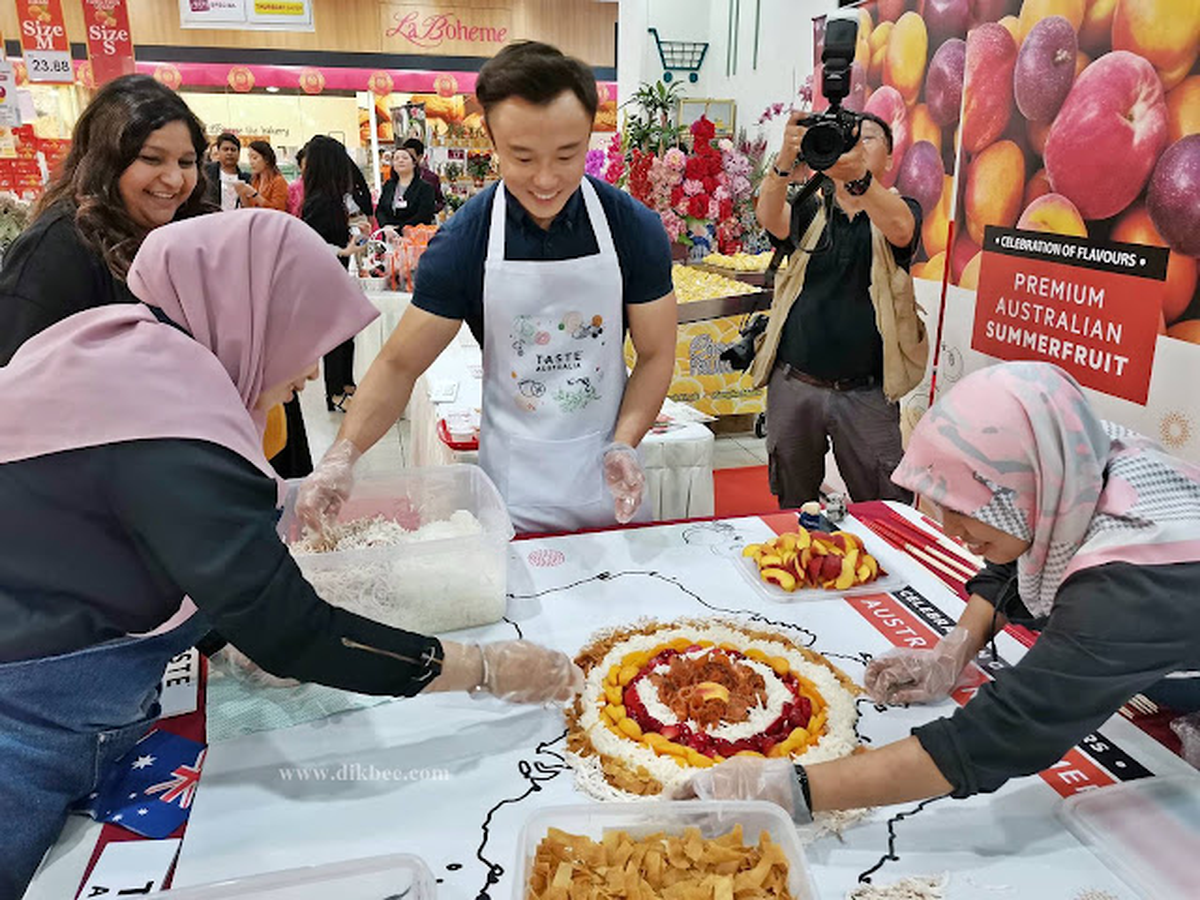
Do you know how wide the man in white apron is, in m? No need to be exact. Reply in plain English. -> In reality, the man in white apron is 0.5 meters wide.
If you stretched a string from the photographer holding camera near [840, 315] straight to the white tray near [810, 591], how long would it be, in m? No need to be exact. Reply in plain English. -> Taking depth into account, the photographer holding camera near [840, 315] and the white tray near [810, 591] are 1.0 meters apart.
How wide is the flower arrangement near [696, 190] from the gripper's point of view, in m? No need to be exact. Reply in plain English. -> The real-world width of the flower arrangement near [696, 190] is close to 0.5 meters.
What's the camera's distance to the white tray near [810, 591], in m? No need to be exact. Reply in plain English. -> From the lens, the white tray near [810, 591] is about 2.1 meters away.
